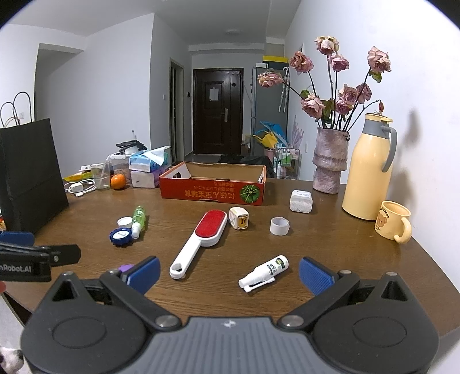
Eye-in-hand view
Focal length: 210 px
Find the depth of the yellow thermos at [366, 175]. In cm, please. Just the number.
50.6

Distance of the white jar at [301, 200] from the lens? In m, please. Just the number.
0.578

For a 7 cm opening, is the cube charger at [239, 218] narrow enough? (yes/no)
Yes.

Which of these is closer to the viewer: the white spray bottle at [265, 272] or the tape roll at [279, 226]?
white spray bottle

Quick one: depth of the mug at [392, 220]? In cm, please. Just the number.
42.6

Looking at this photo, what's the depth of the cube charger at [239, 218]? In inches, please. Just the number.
19.0

